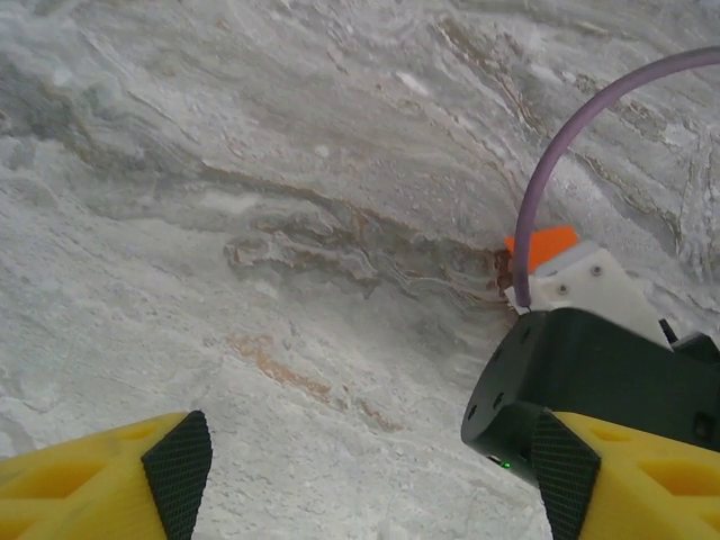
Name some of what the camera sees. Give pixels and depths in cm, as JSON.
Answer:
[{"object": "marble tabletop", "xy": [225, 225], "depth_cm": 29.3}]

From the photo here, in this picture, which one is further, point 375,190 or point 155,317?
point 375,190

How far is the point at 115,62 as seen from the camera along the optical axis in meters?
0.304

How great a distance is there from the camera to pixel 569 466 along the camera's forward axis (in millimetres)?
77

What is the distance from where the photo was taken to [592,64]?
1.547 feet

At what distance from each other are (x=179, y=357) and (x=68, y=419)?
63 millimetres

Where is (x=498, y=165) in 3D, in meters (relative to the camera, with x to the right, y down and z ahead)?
(0.117, -0.091, 0.385)

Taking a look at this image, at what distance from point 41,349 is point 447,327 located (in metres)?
0.251

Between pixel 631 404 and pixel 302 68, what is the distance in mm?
327

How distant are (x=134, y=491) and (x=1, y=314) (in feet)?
0.788

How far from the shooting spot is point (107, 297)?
0.258 meters

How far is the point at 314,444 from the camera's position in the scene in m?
0.268

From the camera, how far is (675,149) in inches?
18.61

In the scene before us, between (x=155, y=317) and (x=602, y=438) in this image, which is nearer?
(x=602, y=438)

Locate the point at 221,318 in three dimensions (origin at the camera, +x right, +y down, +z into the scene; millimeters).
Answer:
(-90, 30, 274)

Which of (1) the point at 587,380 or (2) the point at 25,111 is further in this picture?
(2) the point at 25,111

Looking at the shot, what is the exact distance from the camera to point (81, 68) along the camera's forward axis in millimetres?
295

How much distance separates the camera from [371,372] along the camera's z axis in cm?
29.3
